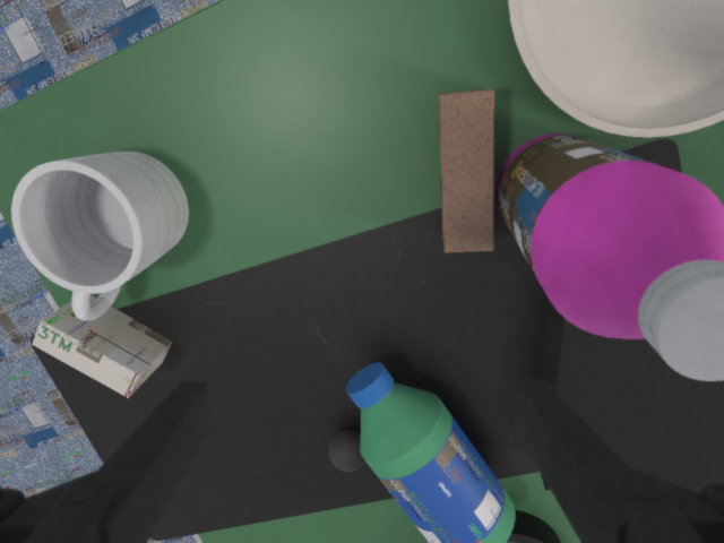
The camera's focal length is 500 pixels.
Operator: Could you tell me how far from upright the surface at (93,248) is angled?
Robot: About 3 deg
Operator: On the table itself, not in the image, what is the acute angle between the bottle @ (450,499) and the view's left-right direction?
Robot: About 56 deg
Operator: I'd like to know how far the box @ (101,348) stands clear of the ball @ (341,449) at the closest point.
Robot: About 14.2 centimeters
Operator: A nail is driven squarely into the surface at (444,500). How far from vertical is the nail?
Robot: About 14 deg
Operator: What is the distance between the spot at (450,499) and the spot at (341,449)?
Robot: About 8.6 centimeters
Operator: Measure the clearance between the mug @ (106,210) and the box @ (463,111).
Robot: About 16.9 centimeters
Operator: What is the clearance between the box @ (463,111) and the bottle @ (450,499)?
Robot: About 9.0 centimeters
